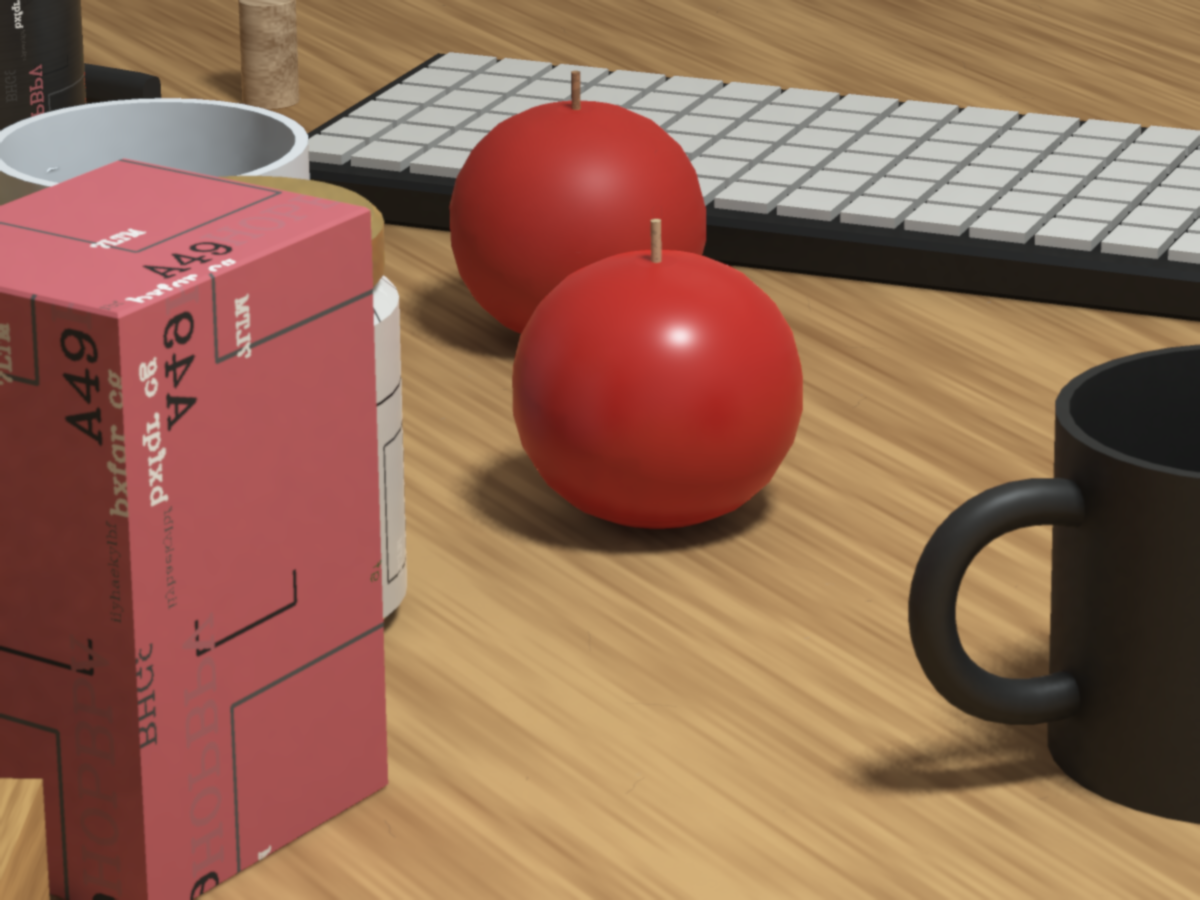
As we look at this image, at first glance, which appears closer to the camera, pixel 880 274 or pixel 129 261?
pixel 129 261

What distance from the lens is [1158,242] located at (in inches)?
50.58

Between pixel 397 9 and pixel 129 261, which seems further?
pixel 397 9

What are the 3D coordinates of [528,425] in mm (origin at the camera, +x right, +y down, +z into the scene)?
(-17, -6, 1120)

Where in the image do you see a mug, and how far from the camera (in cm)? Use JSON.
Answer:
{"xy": [1100, 587], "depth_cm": 97.4}

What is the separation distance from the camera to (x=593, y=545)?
1.127 meters

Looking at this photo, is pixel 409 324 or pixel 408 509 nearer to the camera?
pixel 408 509

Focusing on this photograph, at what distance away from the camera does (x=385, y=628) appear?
1080 millimetres

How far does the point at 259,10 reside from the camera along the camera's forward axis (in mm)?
1464

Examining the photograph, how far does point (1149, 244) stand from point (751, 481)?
0.689 feet

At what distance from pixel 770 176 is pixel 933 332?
99mm

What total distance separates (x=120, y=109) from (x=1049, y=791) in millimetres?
316

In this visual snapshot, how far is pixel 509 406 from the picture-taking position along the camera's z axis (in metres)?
1.218

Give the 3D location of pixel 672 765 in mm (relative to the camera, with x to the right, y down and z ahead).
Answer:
(16, 68, 1007)

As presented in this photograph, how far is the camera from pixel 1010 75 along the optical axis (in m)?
1.501

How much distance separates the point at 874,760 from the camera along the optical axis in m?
1.008

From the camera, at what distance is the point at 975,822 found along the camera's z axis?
0.978 m

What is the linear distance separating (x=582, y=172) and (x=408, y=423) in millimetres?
82
